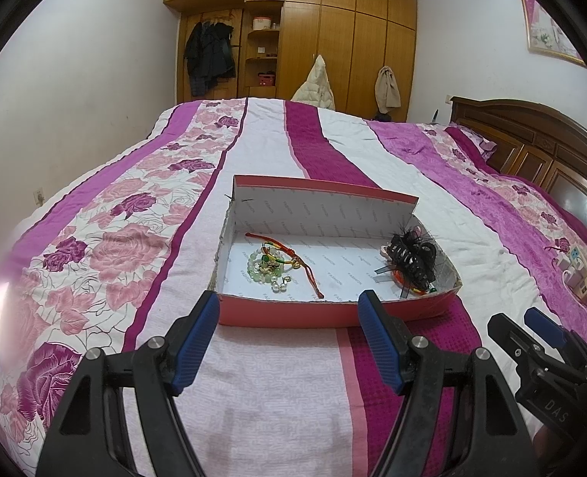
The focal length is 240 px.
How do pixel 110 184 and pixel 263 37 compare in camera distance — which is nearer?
pixel 110 184

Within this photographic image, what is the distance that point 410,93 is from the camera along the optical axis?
218.3cm

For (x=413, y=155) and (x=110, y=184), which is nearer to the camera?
(x=110, y=184)

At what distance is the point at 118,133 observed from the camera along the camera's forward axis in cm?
151.5

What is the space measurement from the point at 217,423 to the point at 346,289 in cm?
19.7

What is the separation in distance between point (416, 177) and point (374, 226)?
1.478 ft

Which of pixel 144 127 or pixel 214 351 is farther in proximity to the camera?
pixel 144 127

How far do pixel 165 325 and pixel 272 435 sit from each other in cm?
14.2

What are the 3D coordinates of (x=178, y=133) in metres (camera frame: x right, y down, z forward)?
(-0.501, -0.459, 0.866)

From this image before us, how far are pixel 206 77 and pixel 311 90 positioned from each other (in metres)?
1.356

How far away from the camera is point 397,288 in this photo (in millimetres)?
276

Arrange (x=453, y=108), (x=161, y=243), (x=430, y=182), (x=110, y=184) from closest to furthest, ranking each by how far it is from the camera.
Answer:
(x=161, y=243) < (x=110, y=184) < (x=430, y=182) < (x=453, y=108)

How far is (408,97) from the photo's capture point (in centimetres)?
221.9

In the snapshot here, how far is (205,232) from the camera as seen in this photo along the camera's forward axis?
318 mm

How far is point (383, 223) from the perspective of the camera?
1.141ft

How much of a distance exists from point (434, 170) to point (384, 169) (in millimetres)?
315

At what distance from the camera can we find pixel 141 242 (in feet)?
0.941

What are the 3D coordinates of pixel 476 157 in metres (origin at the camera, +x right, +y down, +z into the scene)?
(1.177, -0.509, 1.096)

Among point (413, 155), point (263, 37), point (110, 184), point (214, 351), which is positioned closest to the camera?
point (214, 351)

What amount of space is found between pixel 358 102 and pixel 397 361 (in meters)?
2.813

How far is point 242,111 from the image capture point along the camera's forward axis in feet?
3.398

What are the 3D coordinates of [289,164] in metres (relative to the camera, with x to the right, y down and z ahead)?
(-0.009, -0.199, 0.610)

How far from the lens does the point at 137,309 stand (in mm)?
202
